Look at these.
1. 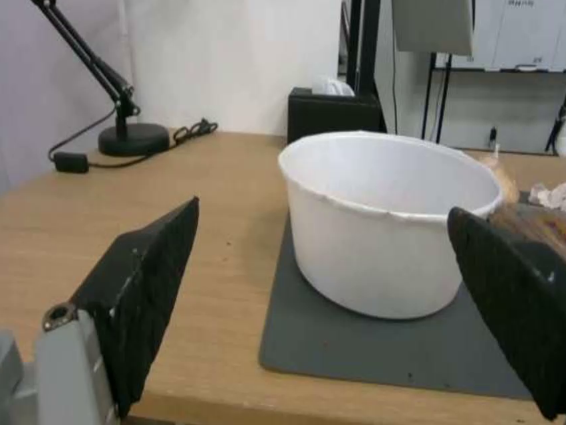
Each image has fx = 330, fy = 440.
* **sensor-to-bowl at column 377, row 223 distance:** 0.255 meters
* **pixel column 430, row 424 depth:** 0.224 meters
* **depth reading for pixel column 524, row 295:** 0.082 meters
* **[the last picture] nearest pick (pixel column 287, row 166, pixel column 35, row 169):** pixel column 287, row 166
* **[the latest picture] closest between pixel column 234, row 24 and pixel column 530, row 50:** pixel column 234, row 24
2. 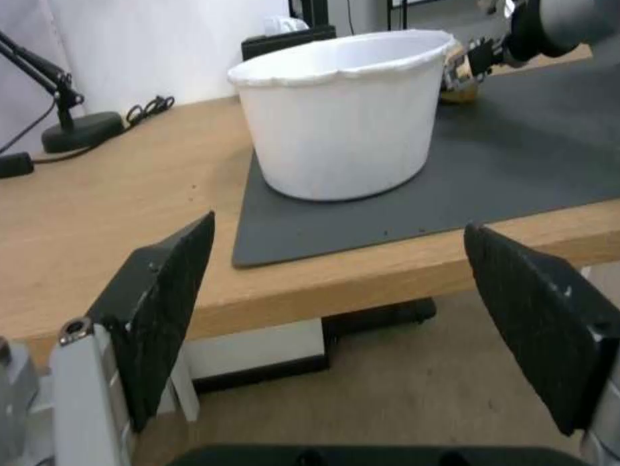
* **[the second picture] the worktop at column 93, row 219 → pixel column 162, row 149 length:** 0.191 meters
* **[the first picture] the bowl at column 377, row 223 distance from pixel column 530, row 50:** 3.063 meters
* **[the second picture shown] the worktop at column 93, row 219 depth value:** 0.364 meters
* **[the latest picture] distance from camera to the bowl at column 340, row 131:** 0.266 meters
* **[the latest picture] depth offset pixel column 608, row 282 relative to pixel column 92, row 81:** 0.515 meters
